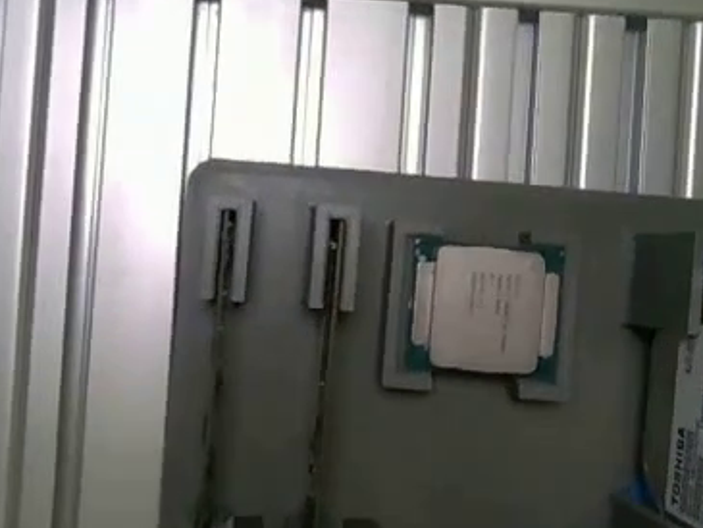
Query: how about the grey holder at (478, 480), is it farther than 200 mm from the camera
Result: Yes.
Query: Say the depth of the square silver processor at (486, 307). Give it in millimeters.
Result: 266
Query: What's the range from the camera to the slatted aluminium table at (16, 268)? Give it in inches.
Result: 10.5
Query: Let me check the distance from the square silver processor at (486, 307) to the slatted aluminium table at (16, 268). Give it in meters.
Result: 0.169
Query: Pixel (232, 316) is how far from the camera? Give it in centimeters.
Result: 26.9
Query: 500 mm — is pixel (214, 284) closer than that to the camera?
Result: Yes.
